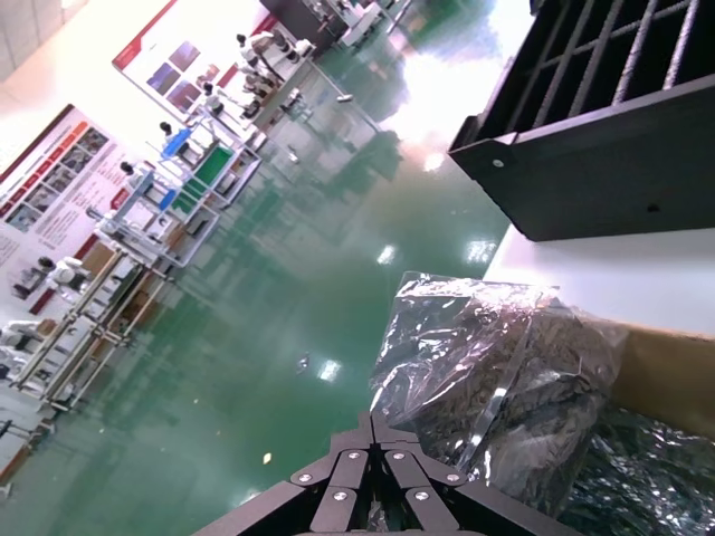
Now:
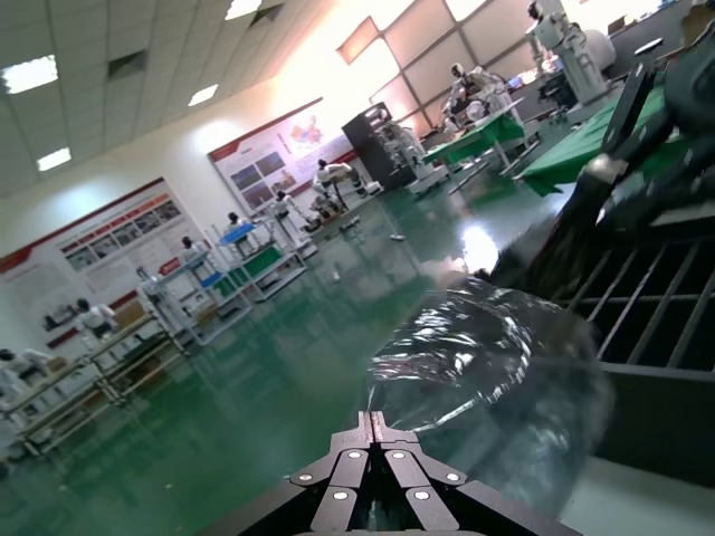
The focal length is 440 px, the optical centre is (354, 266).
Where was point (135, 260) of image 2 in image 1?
[81, 203]
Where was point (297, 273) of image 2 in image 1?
[253, 167]
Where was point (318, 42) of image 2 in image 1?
out of view
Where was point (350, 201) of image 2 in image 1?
[283, 70]
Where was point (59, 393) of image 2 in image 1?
[62, 352]
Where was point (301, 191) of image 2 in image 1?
[228, 78]
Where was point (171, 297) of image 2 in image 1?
[134, 229]
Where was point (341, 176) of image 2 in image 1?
[265, 44]
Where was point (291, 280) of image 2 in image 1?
[249, 177]
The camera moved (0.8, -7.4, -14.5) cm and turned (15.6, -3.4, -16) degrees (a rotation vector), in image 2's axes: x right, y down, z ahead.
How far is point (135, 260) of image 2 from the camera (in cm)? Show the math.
Same point in image 1: (81, 203)
Lens distortion: small
Corrected for the turn = (81, 203) rotated by (-15.6, 3.4, 16) degrees = (131, 256)
Shift in x = 131 - 135 = -4 px, too small to triangulate
Depth by eye ~ 642.2 cm
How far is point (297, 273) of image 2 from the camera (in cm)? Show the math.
Same point in image 1: (253, 167)
Lens distortion: small
Corrected for the turn = (253, 167) rotated by (-15.6, 3.4, 16) degrees = (296, 268)
Shift in y = 268 - 273 = -5 px, too small to triangulate
Depth by eye ~ 627.8 cm
